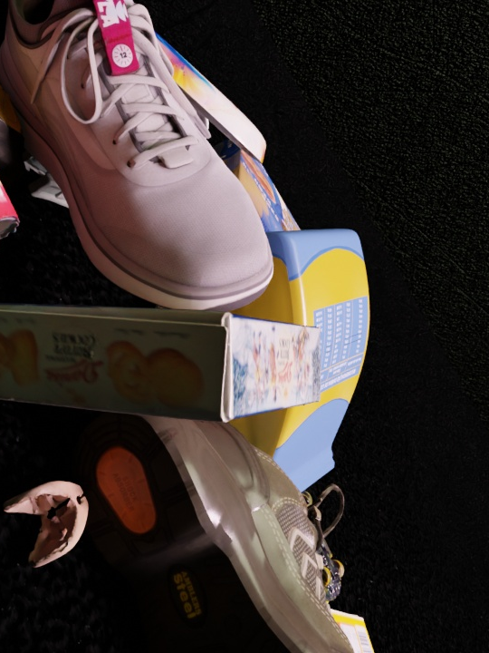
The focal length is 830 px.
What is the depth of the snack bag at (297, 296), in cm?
65.1
